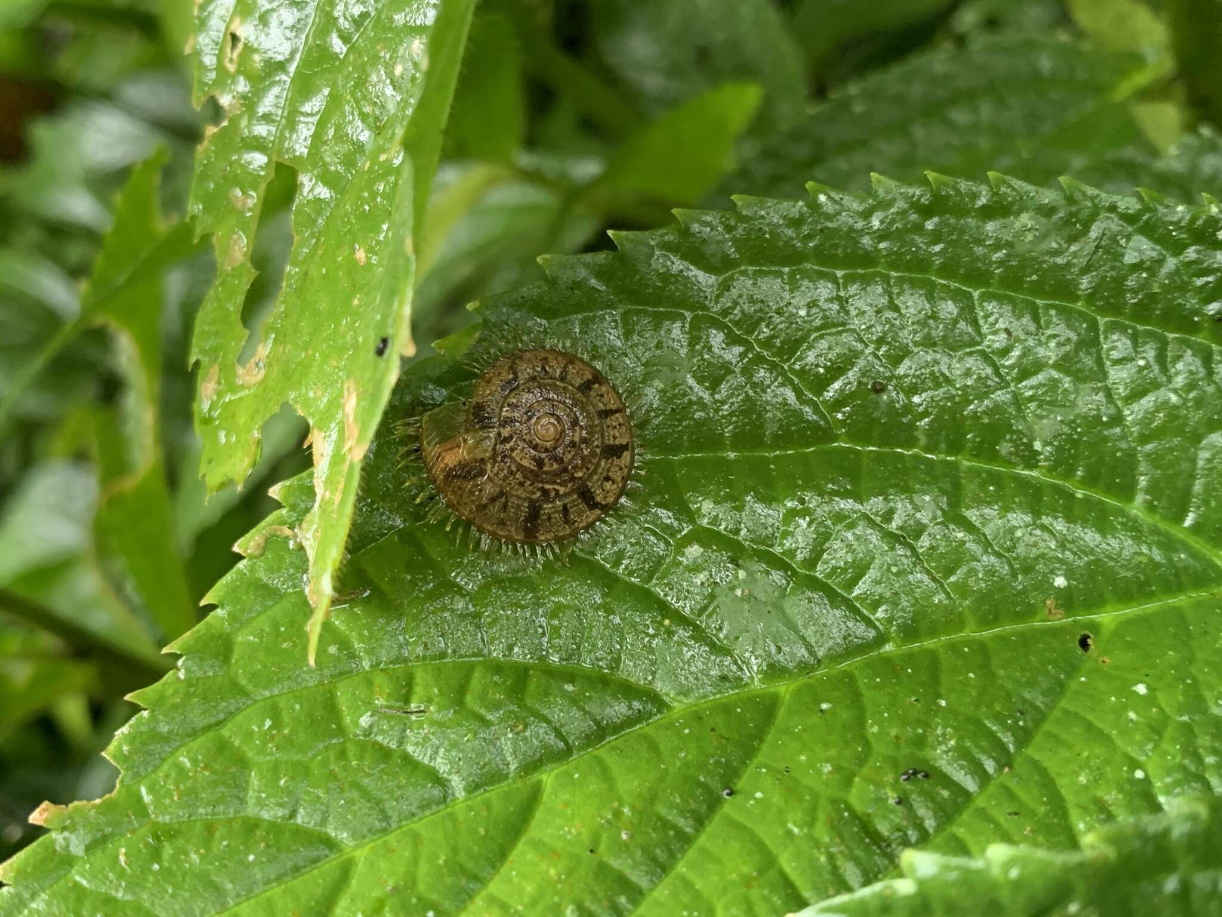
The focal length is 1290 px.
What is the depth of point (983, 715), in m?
0.108
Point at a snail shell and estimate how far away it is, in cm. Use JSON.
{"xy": [530, 448], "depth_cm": 12.9}
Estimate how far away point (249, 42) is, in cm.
11.0
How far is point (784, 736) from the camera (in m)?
0.108
